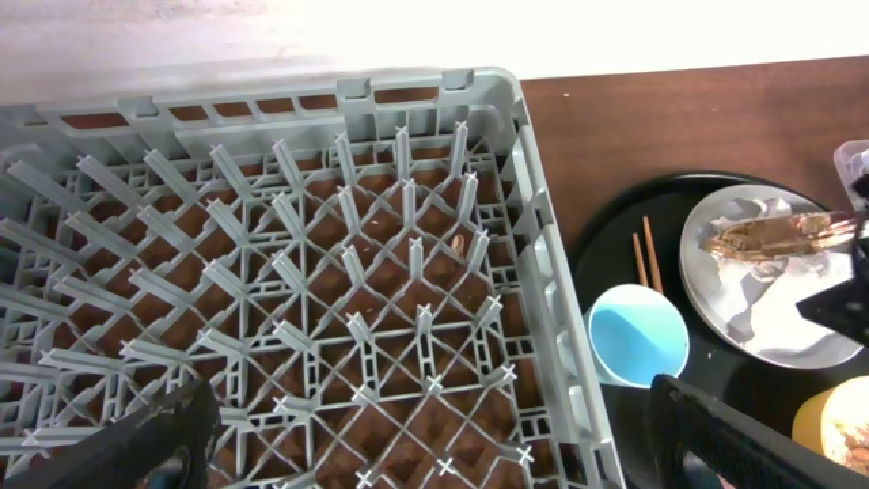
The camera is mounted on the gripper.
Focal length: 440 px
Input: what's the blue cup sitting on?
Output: a round black tray
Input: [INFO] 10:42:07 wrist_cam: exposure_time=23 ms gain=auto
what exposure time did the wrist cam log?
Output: 23 ms
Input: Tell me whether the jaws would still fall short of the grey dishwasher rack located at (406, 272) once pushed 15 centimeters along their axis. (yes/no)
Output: Yes.
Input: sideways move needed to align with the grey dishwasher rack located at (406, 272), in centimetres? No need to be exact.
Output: 3 centimeters left.
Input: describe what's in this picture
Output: A grey plastic rack with rows of pegs sits on a brown wooden surface, beside a round black tray holding a blue cup, a pair of thin brown sticks and a whitish plate with a shiny brown item on it.
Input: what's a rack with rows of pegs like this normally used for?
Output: It holds plates and other dishes upright while they're washed or drained.
